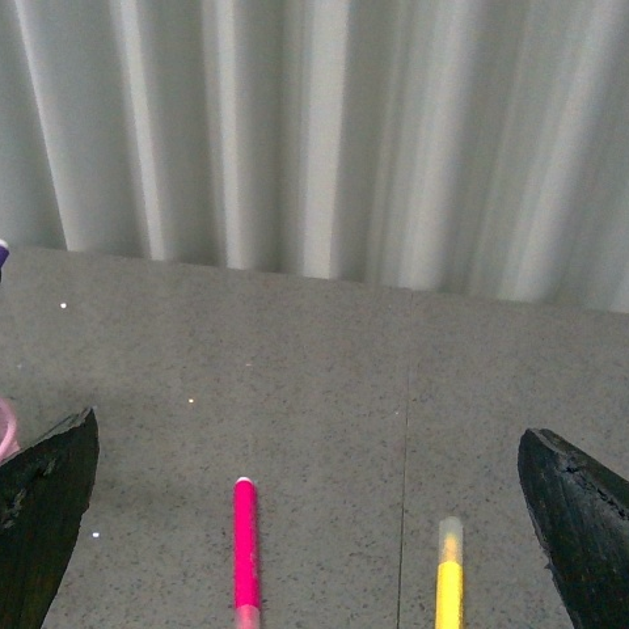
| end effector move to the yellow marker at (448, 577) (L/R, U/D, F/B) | 4.1 inches right, 9.1 inches down and 4.9 inches forward |
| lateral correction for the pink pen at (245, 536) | left |
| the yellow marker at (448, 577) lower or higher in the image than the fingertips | lower |
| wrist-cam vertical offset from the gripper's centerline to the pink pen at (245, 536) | 9.0 inches down |
